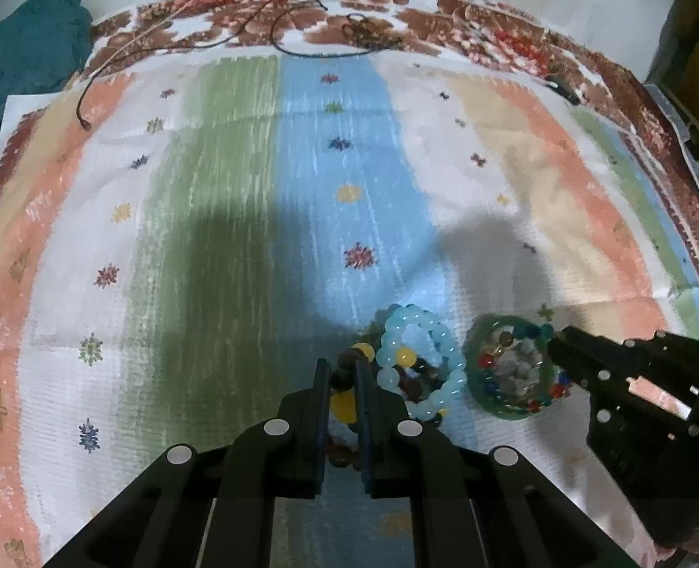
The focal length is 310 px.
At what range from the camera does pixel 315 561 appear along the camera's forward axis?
4.75 inches

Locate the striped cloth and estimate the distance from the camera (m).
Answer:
[234, 212], 0.214 m

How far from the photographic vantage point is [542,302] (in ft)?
0.685

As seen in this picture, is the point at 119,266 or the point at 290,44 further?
the point at 290,44

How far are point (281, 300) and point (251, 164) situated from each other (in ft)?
0.407

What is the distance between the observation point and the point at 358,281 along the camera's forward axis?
201mm

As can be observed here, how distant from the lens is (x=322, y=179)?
23.8 centimetres

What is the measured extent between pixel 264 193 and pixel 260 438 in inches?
7.60

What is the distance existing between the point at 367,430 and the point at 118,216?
0.246 meters

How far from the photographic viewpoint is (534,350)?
19.0 cm

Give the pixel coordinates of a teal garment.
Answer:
[5, 59]

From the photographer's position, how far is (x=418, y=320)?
19.3 cm

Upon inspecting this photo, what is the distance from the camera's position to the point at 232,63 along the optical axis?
314mm

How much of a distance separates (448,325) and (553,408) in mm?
103

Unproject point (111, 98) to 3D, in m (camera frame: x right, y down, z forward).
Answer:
(-0.315, -0.253, 0.270)

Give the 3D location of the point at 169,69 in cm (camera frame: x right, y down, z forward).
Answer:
(-24.5, -29.8, 30.1)

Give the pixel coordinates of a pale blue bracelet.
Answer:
(417, 359)

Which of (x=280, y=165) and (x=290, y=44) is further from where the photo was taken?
(x=290, y=44)

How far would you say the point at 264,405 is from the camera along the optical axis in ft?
0.523

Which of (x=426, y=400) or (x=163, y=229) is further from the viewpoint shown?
(x=163, y=229)
